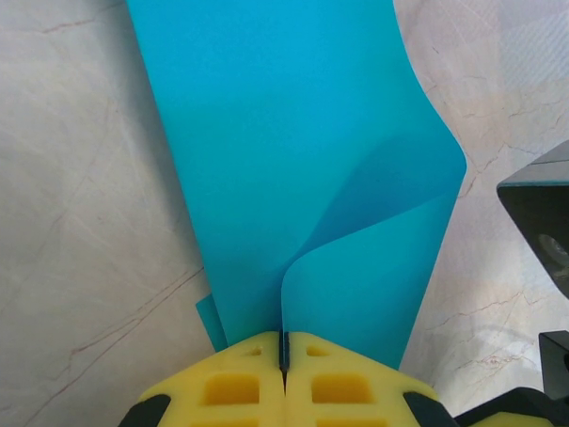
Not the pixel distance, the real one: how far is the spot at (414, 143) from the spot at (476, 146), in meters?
Approx. 0.055 meters.
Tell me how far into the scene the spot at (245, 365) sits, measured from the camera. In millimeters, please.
Approx. 72 millimeters.
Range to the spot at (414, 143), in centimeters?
Approx. 13.5 centimeters.
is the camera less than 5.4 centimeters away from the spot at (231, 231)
No.
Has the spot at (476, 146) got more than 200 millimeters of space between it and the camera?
No.
